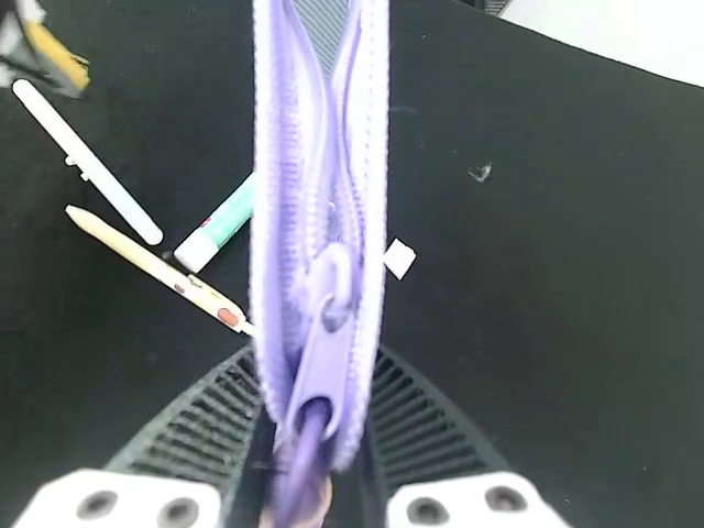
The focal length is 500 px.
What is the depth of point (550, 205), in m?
0.421
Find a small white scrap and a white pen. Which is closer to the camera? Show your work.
Small white scrap: at (399, 259), depth ≈ 37.1 cm
White pen: at (89, 165), depth ≈ 33.2 cm
Depths: 33.2 < 37.1
Closer to the camera: white pen
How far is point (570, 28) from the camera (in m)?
0.780
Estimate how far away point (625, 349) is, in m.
0.399
